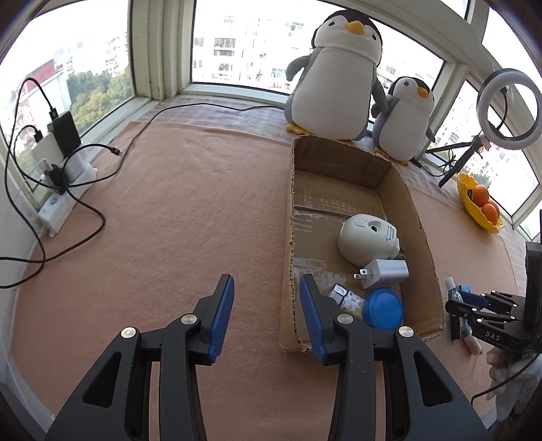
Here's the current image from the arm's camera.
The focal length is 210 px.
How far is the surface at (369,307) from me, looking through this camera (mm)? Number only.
174
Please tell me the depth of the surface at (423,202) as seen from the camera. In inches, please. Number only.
13.5
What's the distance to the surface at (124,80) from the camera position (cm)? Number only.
31.4
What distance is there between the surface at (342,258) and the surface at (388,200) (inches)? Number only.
5.3
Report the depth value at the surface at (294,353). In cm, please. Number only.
16.9
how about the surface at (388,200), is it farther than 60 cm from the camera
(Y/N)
N
